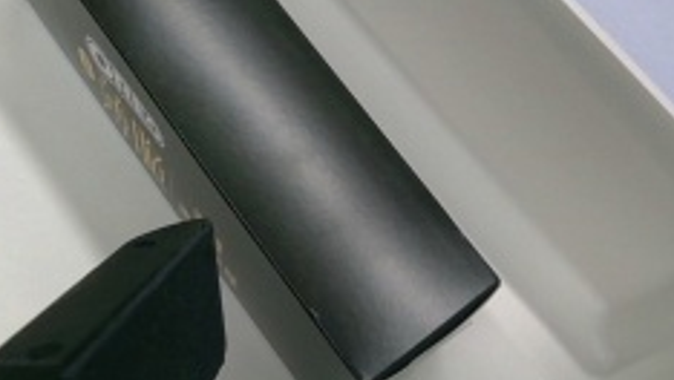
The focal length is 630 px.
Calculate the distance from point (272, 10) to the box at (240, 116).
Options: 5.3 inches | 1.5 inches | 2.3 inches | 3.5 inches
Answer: 1.5 inches
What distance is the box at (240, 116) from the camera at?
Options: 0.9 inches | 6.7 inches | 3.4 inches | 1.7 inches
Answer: 6.7 inches
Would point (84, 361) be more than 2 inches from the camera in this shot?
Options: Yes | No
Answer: Yes
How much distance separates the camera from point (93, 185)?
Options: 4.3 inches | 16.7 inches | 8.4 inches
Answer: 8.4 inches
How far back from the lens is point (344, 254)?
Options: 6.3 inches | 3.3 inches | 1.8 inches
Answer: 6.3 inches
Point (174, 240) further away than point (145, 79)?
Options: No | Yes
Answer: No
